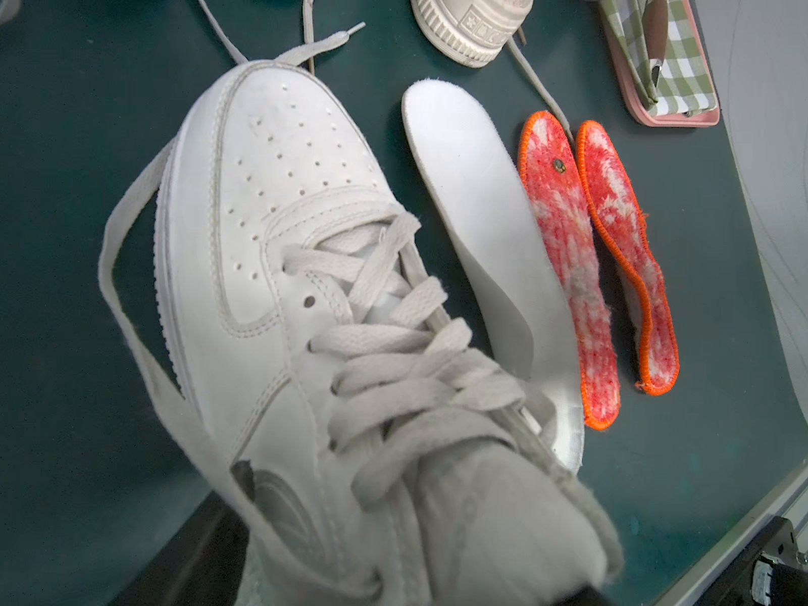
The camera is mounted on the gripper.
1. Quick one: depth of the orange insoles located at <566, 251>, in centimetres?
The depth is 24.9 centimetres.
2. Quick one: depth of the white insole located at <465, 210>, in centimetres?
The depth is 19.7 centimetres.
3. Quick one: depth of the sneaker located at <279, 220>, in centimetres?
The depth is 11.8 centimetres.
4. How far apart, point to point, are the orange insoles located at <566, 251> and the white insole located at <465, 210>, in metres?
Around 0.106 metres, point to point.
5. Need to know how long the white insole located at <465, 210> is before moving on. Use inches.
About 9.7 inches, I think.
